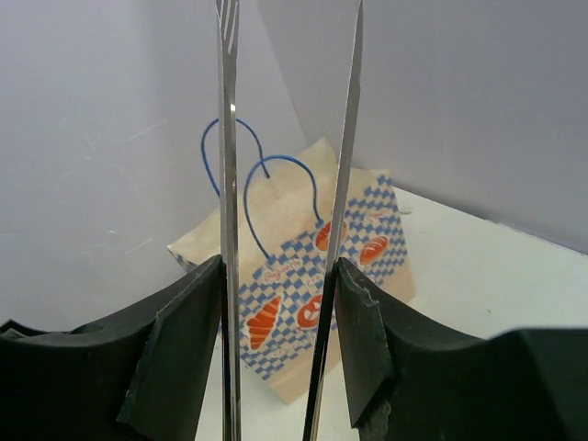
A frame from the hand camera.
Operator: Tell me the distance from the camera to the spot at pixel (398, 89). [cm]
Robot: approx. 62.6 cm
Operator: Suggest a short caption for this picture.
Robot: Gripper reaching toward a patterned bag
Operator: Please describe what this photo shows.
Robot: A bag with looped handles lies on a pale surface next to plain, light walls. It is beige with a blue patterned section that has orange-red shapes on it. Two dark gripper fingers with long, thin, pale tips reach in from the bottom of the picture.
Operator: distance from camera to the bag seen at (313, 276) in cm?
Robot: approx. 45.3 cm
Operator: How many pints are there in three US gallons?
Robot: There are 24 US pints in three US gallons.
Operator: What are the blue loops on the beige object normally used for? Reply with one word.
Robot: Carrying
